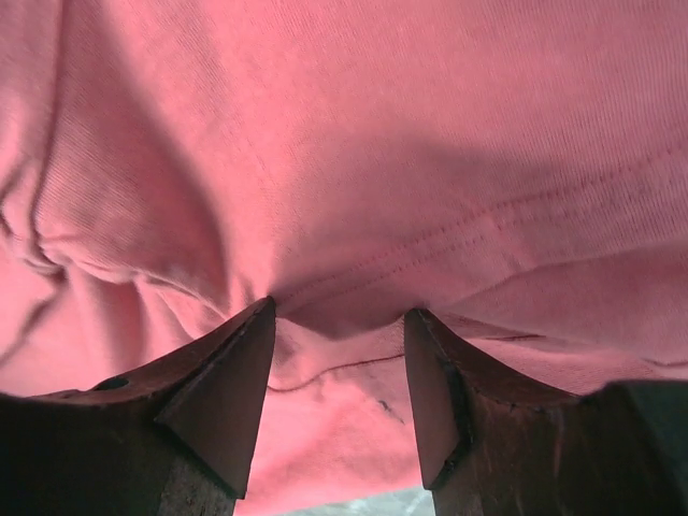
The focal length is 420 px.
**Question:** The point at <380, 426> — depth? Round it.
**Answer:** 0.17 metres

**Question:** The point at <216, 88> is how far from the camera? Round it.
**Answer:** 0.11 metres

**Question:** Less than 0.06 metres from the camera: is that where the point at <396, 45> is? True or false?
**Answer:** False

**Question:** whats closer to the camera the point at <149, 483> or the point at <431, 344>
**Answer:** The point at <149, 483>

**Question:** Report the depth value at the point at <656, 349>. Round it.
**Answer:** 0.13 metres

**Question:** Tell me the distance between the camera and the point at <216, 283>. Round it.
**Answer:** 0.15 metres

